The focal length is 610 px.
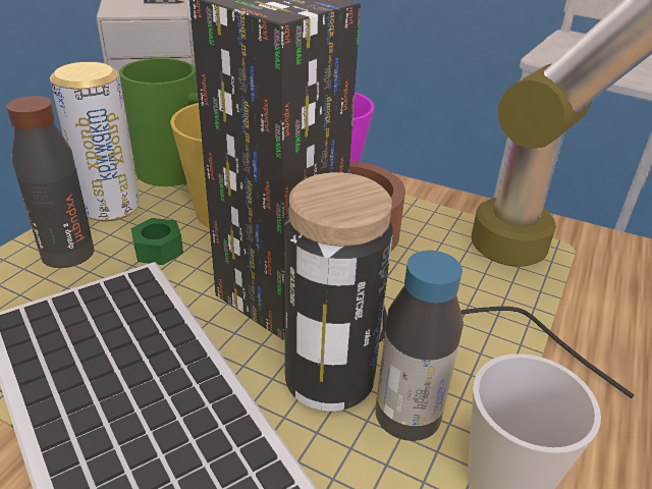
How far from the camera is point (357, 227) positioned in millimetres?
312

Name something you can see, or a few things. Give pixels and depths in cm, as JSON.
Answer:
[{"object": "bottle", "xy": [420, 347], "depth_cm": 33.5}, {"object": "mug", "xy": [156, 115], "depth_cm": 57.6}, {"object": "box", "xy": [268, 129], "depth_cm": 35.8}]

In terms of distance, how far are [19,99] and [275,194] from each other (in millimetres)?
221

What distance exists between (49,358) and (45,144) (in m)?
0.158

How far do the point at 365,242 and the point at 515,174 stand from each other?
0.231m

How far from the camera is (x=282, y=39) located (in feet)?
1.052

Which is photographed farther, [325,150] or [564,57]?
[564,57]

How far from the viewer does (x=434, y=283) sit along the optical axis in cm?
31.6

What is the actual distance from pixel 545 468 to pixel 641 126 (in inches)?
102.19

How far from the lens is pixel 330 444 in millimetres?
378

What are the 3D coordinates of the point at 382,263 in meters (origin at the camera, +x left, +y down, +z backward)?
(-0.031, 0.010, -0.337)

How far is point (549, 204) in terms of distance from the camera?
6.476 feet

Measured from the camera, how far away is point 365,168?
57.0cm

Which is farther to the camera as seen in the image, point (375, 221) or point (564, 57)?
point (564, 57)

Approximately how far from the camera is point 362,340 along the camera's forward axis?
36.1 cm

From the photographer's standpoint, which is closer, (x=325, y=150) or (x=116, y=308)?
(x=325, y=150)

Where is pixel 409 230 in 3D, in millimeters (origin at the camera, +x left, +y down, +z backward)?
(-79, -13, -574)

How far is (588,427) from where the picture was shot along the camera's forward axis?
31.1cm
